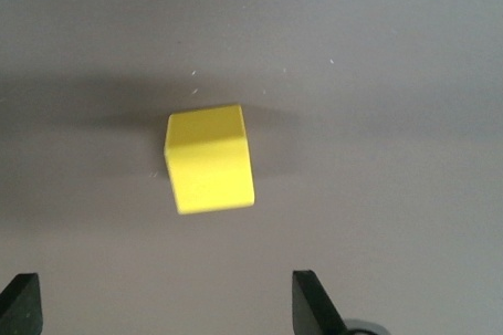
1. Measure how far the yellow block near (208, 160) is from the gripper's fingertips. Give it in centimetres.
about 11.0 centimetres
